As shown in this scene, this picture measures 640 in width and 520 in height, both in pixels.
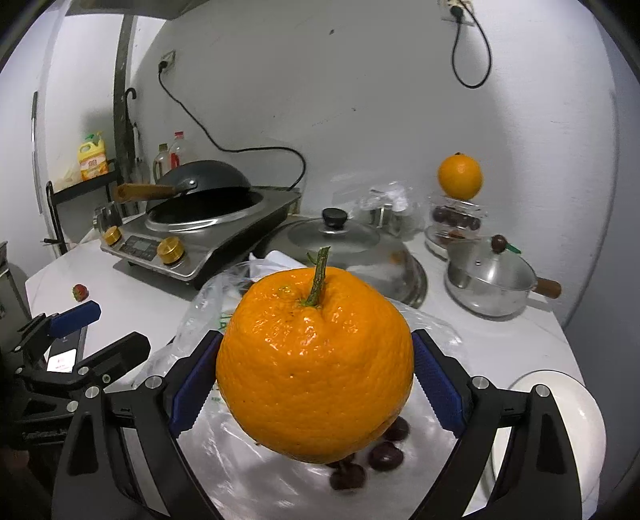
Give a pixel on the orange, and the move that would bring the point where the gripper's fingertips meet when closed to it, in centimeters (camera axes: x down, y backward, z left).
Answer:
(316, 360), offset (-0.6, 5.7, 0.1)

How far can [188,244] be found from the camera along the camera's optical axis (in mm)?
339

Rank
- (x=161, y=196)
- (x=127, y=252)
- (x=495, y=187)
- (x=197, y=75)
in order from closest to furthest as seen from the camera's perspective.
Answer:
(x=127, y=252) < (x=161, y=196) < (x=495, y=187) < (x=197, y=75)

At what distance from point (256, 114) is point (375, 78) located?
35.0cm

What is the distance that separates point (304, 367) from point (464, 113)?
63.1 cm

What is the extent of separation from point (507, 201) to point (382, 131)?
366mm

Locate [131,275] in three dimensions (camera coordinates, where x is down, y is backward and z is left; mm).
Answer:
(27, -398, 375)

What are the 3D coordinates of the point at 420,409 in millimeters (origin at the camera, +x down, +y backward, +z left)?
(134, -179, -94)

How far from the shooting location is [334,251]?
35.6 centimetres

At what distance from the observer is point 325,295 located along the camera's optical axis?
0.302 ft

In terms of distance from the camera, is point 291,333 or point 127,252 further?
point 127,252

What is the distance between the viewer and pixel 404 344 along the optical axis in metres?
0.089

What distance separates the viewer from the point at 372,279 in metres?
0.338

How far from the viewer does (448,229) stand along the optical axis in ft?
1.447

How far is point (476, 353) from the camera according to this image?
9.67 inches

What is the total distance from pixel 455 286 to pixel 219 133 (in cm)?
77.0

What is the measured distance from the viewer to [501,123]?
395mm

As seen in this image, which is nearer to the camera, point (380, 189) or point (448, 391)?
point (448, 391)
